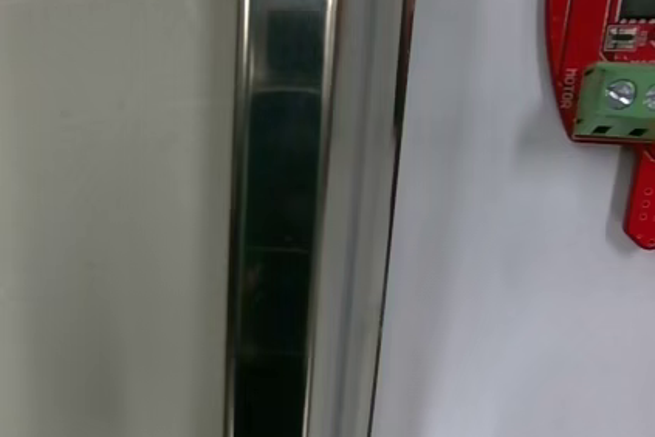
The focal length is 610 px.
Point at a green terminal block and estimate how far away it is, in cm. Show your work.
Location: (615, 103)
Edge pixels: (614, 64), (614, 140)
Span in the image = 140 − 64 = 76 px
True span ≈ 1.1 cm
Depth = focal length × true span / span in the image = 610 × 1.1 / 76 = 8.8 cm
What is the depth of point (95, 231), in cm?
11.0
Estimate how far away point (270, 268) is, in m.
0.08
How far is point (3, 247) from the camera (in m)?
0.11
